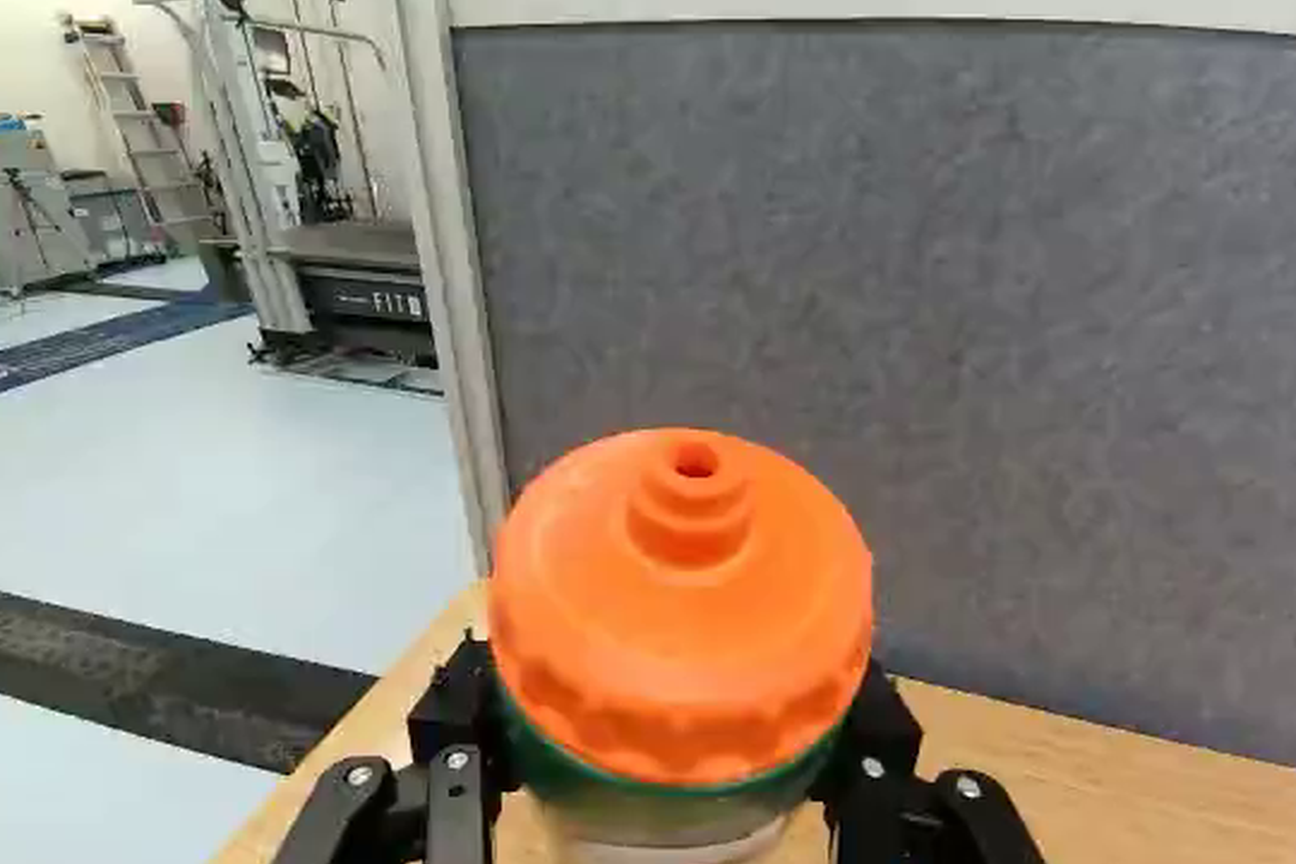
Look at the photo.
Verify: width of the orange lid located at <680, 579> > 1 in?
yes
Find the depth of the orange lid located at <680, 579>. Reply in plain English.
The camera is separated from the orange lid located at <680, 579> by 0.090 m.
